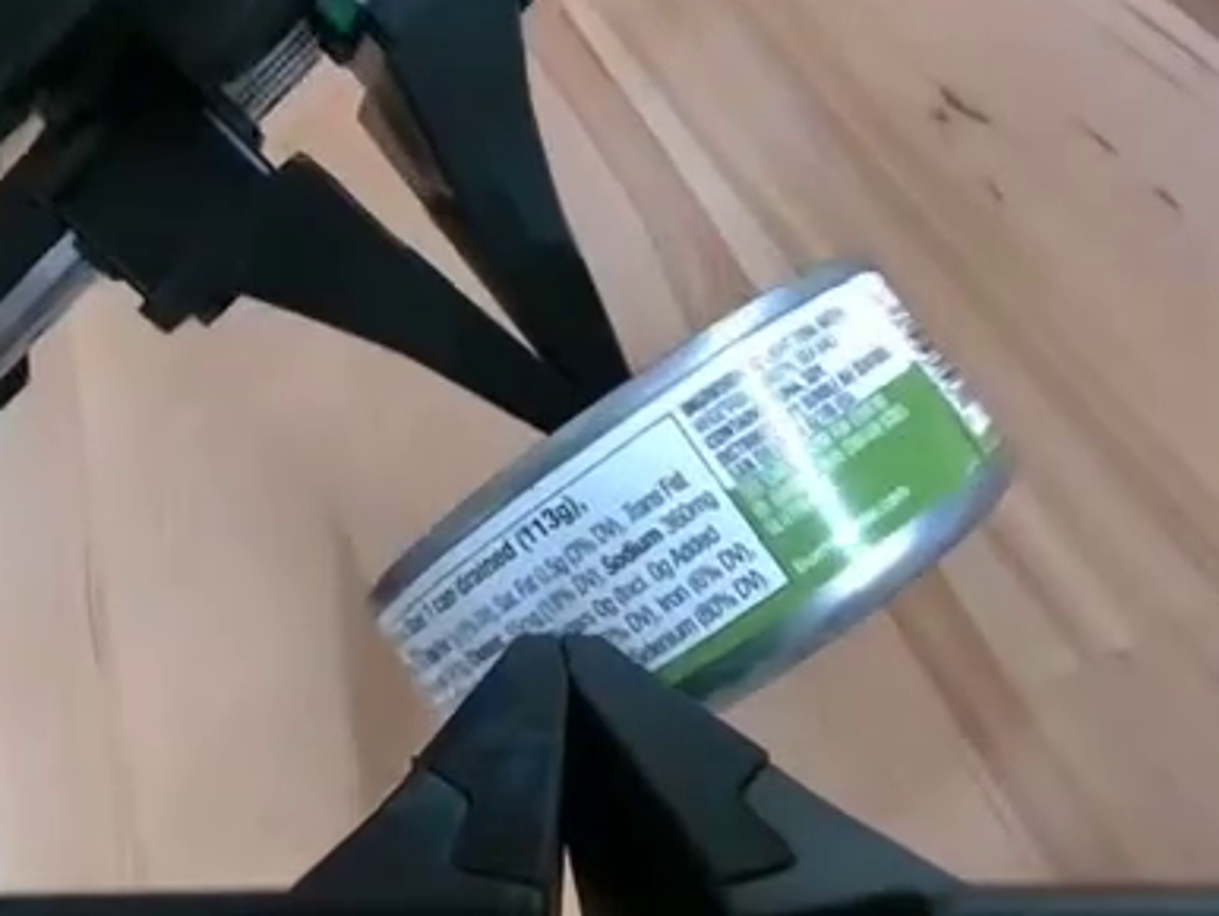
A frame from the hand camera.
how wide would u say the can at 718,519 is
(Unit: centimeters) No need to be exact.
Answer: 3
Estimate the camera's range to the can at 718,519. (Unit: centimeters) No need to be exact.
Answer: 11
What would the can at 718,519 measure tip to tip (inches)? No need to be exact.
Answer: 3
